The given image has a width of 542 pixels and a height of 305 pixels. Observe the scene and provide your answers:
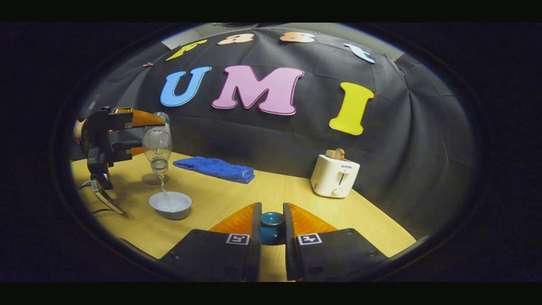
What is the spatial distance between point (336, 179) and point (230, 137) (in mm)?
531

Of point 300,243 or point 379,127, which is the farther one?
point 379,127

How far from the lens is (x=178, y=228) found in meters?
0.17

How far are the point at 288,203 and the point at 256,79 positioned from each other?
66.8cm

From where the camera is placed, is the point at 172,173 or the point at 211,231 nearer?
the point at 211,231

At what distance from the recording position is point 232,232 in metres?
0.08

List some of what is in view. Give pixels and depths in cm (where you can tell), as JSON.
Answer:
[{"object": "table", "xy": [237, 192], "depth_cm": 40.5}, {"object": "teacup lid", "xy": [271, 228], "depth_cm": 10.4}, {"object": "white toaster", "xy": [335, 175], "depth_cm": 40.9}, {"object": "coaster", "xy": [152, 178]}, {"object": "bottle", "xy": [157, 146]}, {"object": "folded blue cloth", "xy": [216, 168], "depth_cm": 56.2}]

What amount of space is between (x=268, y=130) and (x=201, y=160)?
37.6 centimetres

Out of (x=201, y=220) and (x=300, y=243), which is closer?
(x=300, y=243)

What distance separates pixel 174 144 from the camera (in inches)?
27.34

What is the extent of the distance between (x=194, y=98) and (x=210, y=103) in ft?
0.42

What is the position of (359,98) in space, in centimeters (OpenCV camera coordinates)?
(44.2, -33.0, 51.7)

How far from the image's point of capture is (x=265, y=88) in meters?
0.58

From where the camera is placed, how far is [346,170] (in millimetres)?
384

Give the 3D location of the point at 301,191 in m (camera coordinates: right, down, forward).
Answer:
(0.112, 0.156, 0.494)

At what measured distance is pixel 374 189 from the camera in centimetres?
61.0

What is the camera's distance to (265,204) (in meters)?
0.36

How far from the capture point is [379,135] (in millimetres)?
544
